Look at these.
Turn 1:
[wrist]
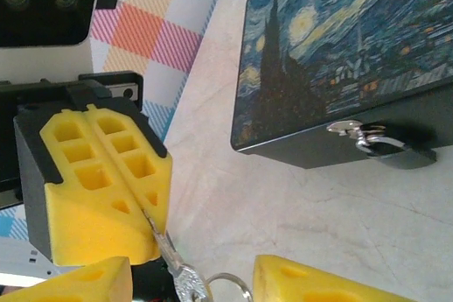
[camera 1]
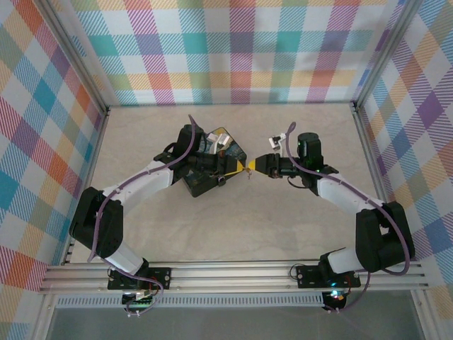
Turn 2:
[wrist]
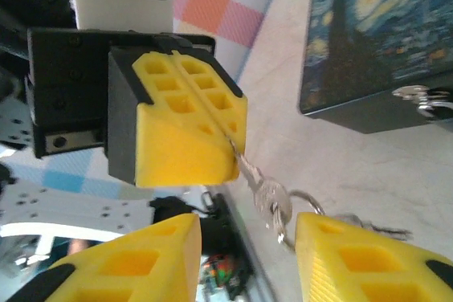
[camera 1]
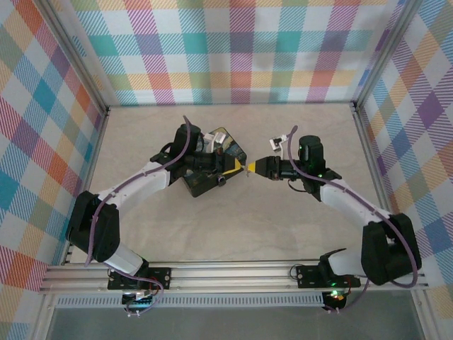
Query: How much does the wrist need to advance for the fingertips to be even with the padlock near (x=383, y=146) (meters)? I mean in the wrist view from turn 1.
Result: 0.136 meters.
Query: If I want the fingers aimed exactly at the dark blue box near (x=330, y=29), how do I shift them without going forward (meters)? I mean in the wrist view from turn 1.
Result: Translate 0.097 meters right and 0.039 meters up.
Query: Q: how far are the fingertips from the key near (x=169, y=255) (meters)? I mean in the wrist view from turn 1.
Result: Roughly 0.017 meters.
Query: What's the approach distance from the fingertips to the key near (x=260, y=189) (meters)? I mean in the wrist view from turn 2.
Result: Approx. 0.015 meters.
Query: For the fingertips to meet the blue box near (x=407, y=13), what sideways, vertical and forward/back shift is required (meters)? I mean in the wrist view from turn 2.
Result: Move the gripper 0.118 meters right, 0.035 meters up and 0.168 meters forward.
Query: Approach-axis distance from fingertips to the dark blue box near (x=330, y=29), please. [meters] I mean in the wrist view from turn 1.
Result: I'd say 0.179 meters.
